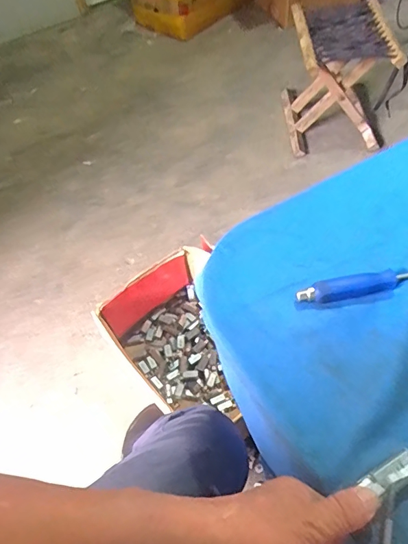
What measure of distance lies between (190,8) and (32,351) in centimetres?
158.1

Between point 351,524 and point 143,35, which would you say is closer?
point 351,524

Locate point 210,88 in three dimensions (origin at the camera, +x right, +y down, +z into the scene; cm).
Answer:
(2.7, -71.3, 173.5)

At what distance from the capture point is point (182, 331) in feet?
3.572

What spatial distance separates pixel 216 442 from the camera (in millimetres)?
514

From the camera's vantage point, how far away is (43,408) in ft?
3.422

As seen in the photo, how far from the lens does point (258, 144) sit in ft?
4.897

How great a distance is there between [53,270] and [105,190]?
0.334 meters

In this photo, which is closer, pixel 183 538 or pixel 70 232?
pixel 183 538

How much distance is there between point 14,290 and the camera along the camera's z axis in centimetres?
119.9

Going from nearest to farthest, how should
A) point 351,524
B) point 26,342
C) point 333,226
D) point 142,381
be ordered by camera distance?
point 351,524
point 333,226
point 142,381
point 26,342

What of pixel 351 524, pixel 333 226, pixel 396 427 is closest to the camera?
pixel 351 524

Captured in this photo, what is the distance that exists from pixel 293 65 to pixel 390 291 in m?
1.512

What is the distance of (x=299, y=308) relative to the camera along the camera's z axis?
1.334 ft

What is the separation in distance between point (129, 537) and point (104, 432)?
794 mm

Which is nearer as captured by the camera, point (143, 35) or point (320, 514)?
point (320, 514)

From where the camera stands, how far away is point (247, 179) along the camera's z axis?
139.7 cm

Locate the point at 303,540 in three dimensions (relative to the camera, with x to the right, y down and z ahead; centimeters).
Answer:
(6.1, 16.5, 26.7)

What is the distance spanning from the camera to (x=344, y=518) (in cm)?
28.3

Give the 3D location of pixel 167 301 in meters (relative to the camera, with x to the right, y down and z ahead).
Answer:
(-0.092, 0.074, 1.125)

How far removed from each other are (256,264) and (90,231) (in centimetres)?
98.2

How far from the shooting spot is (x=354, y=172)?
1.617 feet

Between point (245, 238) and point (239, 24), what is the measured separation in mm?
1907
